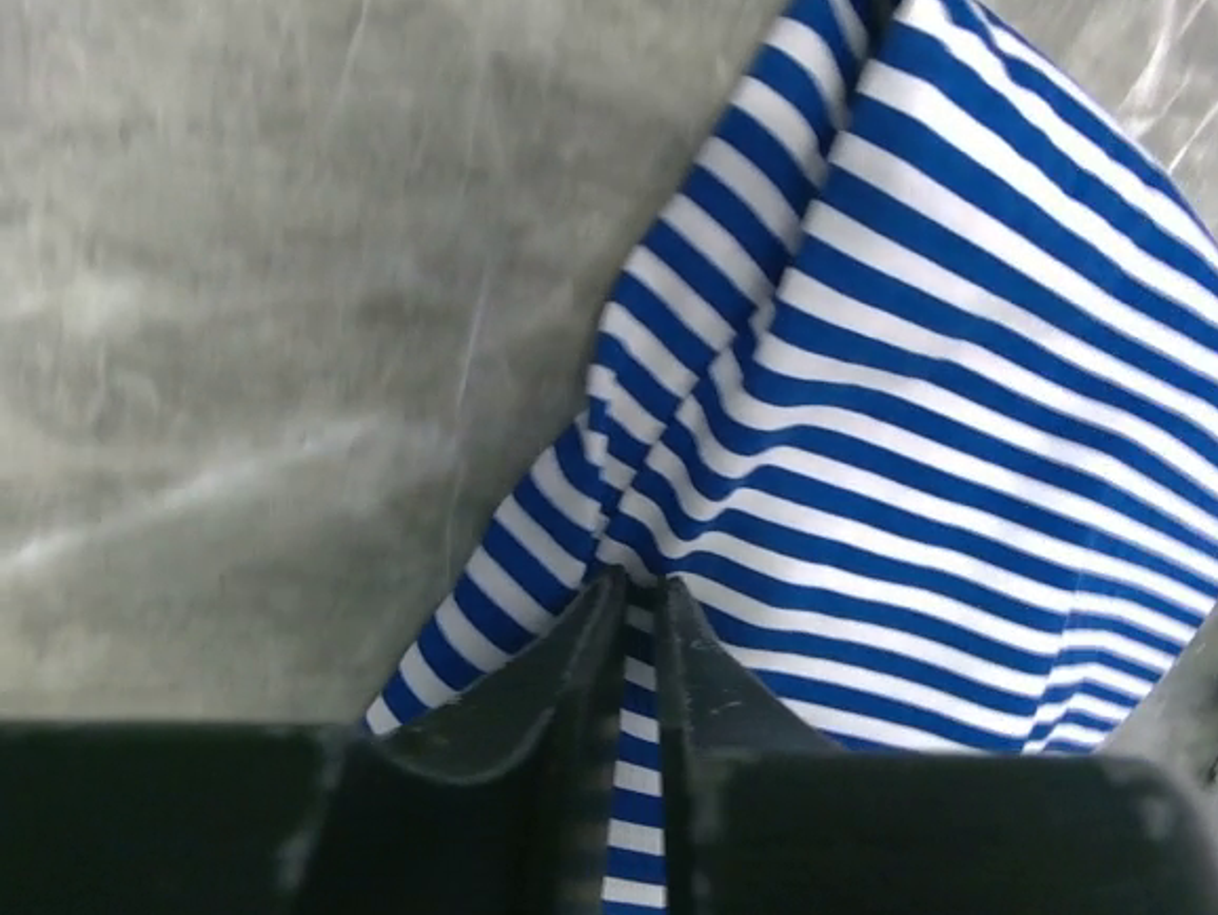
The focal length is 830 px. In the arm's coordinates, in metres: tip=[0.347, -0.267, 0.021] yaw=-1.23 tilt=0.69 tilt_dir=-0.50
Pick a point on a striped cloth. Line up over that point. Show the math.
Striped cloth: at (949, 405)
Spot straight below the gripper: (638, 592)
Gap right in the picture ≈ 0.062 m
Gap up in the picture ≈ 0.029 m
Picture right, in the arm's axes = (cos(yaw), sin(yaw)) = (cos(-1.23), sin(-1.23)) = (0.334, -0.942)
Picture up, in the arm's axes = (-sin(yaw), cos(yaw)) = (0.942, 0.334)
Move = gap right × picture right + gap up × picture up = 0.062 × (0.334, -0.942) + 0.029 × (0.942, 0.334) = (0.048, -0.049) m
Target = tip + move = (0.347, -0.267) + (0.048, -0.049) = (0.395, -0.316) m
Length of the move = √(0.048² + (-0.049)²) = 0.069 m
Lined up to begin with (within 0.02 m)? 0.069 ≥ 0.02, so no
